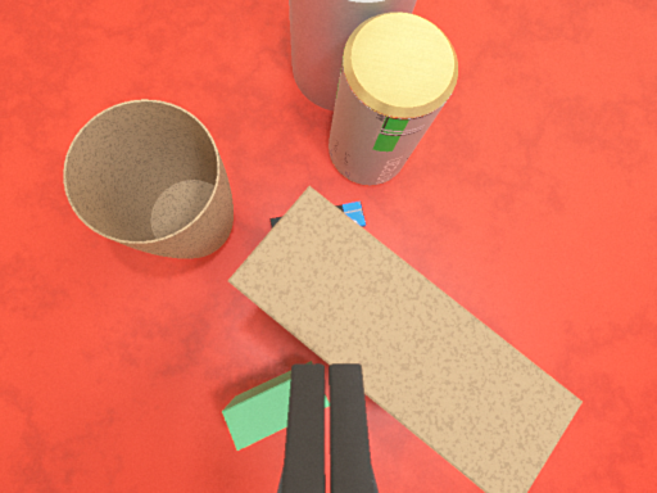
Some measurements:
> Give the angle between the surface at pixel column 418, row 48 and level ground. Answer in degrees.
roughly 0 deg
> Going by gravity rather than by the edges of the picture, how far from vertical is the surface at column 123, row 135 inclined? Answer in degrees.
roughly 2 deg
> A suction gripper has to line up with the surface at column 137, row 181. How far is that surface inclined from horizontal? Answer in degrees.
roughly 84 deg
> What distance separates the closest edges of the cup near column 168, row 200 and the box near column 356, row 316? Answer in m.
roughly 0.045m
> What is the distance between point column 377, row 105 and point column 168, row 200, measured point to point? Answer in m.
roughly 0.185m
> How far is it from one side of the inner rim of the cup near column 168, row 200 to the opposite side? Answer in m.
roughly 0.079m
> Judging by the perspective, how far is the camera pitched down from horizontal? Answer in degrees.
roughly 79 deg
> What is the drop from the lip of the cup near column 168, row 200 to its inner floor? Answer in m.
roughly 0.103m
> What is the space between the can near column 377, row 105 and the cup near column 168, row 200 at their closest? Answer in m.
roughly 0.080m
